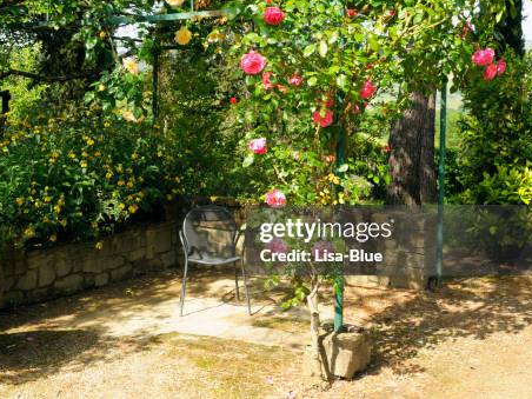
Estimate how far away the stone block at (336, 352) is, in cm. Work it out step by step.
Edges: (305, 353), (372, 353)
True size ≈ 37.6 cm
Apparent size = 372 - 305 = 67 px
Focal length ≈ 660 px
Distance = focal length * true size / apparent size = 660 * 37.6 / 67 = 370.4 cm
